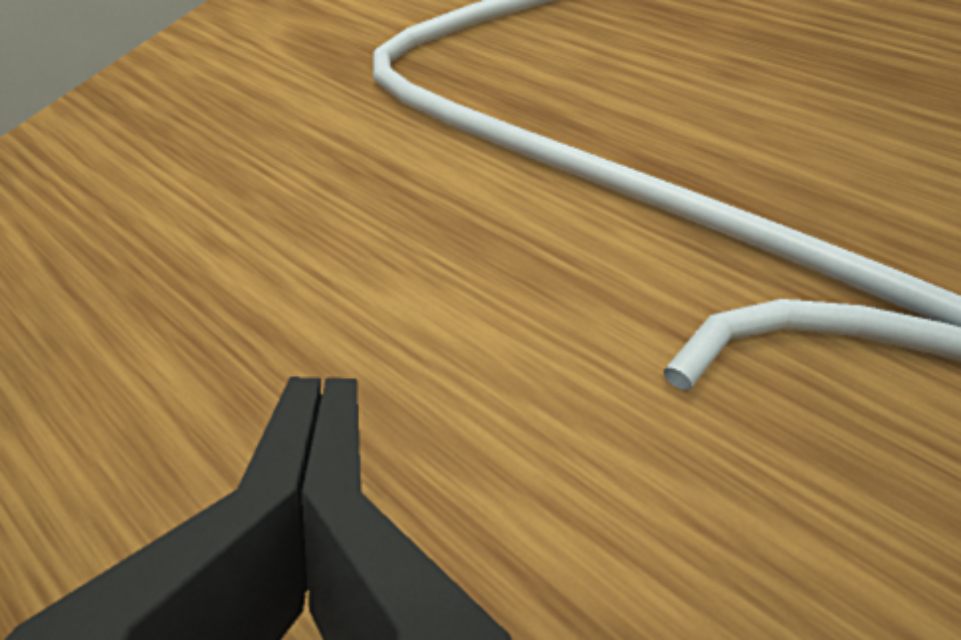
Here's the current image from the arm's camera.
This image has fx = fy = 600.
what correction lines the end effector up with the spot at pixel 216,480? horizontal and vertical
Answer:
Adjust 0.032 metres left and 0.041 metres down.
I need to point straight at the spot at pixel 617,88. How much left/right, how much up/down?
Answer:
0.083 metres right and 0.039 metres up, roughly.
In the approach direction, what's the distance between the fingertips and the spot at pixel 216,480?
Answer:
0.037 metres or so.
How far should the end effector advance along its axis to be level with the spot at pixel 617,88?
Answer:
I'd say 0.134 metres.
